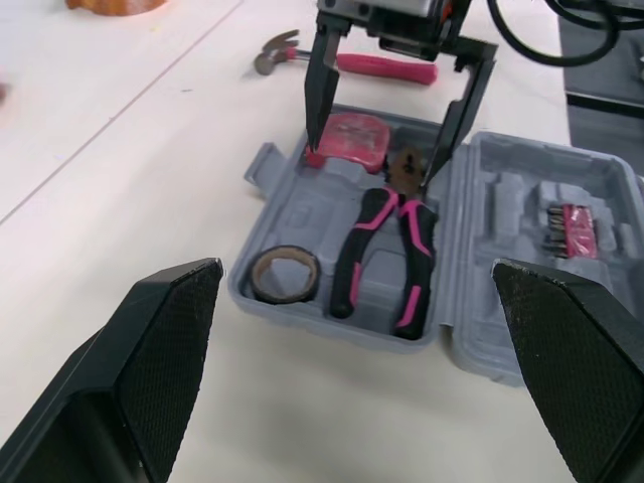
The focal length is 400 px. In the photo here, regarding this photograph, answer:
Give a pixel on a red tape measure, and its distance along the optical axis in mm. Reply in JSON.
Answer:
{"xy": [354, 138], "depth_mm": 310}

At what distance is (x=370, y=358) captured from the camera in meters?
0.216

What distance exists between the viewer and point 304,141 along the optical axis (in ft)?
1.014

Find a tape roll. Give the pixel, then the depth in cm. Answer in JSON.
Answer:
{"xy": [281, 276], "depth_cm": 24.0}

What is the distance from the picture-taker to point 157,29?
454 millimetres

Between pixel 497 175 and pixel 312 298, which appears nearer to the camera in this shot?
pixel 312 298

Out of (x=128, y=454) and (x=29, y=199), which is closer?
(x=128, y=454)

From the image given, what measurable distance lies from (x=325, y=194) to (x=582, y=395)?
0.749 feet

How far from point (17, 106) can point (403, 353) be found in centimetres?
39.9

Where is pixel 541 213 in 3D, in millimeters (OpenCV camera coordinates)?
(153, -18, 275)

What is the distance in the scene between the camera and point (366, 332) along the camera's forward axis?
20.7 cm

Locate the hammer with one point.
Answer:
(342, 63)

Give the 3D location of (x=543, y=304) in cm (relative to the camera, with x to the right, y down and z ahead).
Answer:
(4.5, 1.3, 8.0)

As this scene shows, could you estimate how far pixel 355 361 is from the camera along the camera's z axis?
0.214m

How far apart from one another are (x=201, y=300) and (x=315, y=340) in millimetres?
142

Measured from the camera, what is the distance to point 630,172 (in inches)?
11.45

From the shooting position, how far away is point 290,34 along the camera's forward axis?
417 millimetres

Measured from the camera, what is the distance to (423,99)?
376 mm

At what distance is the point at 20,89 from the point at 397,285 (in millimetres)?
401

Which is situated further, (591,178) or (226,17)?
(226,17)

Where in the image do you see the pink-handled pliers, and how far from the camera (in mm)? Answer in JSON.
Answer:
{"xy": [418, 253], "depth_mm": 243}
